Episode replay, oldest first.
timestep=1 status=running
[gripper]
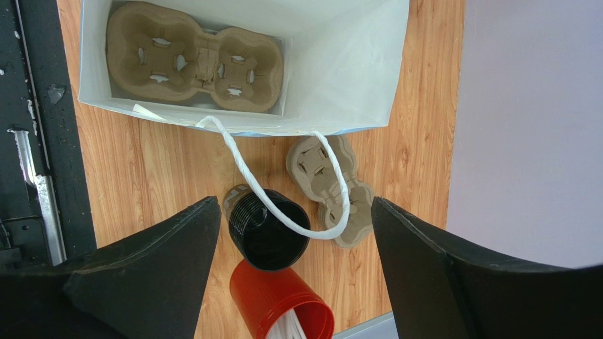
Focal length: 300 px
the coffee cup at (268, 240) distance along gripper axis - 108 millimeters
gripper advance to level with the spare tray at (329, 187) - 205 millimeters
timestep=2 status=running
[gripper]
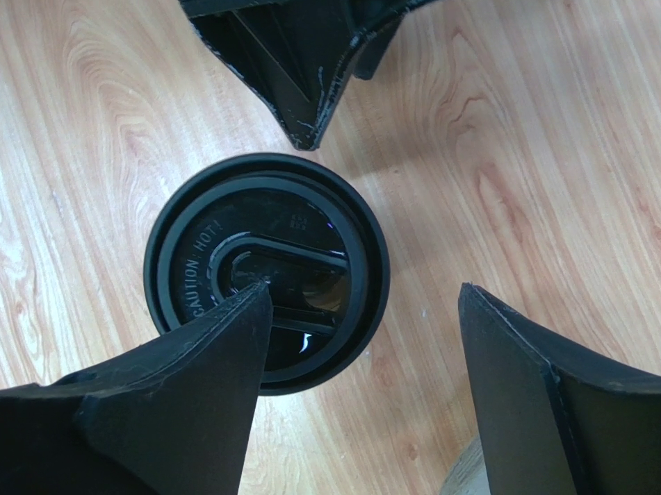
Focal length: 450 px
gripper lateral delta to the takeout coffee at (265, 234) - left: 33 millimeters
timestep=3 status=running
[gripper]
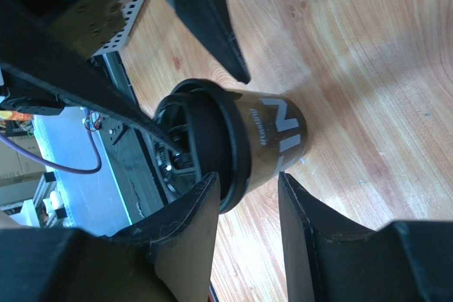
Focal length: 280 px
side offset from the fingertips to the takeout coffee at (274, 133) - right: 18 millimeters
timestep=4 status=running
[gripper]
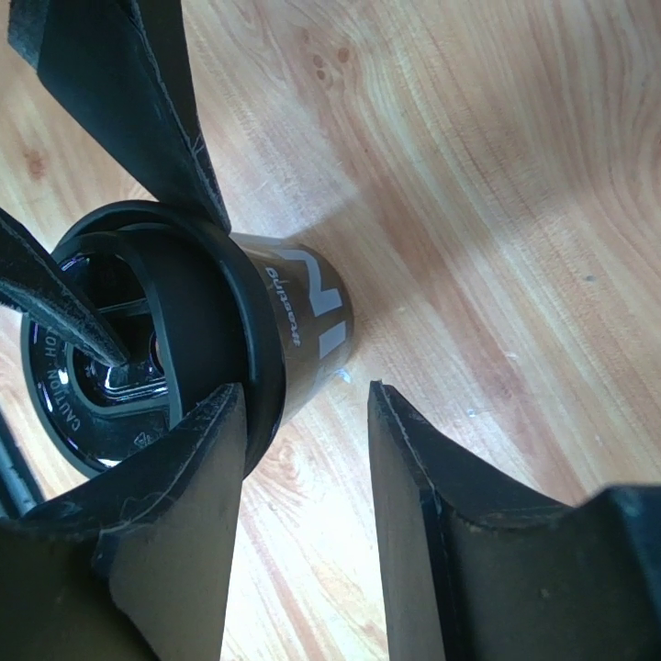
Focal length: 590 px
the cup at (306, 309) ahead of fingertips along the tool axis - 45 millimeters
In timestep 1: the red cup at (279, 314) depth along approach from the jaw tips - 17 millimeters
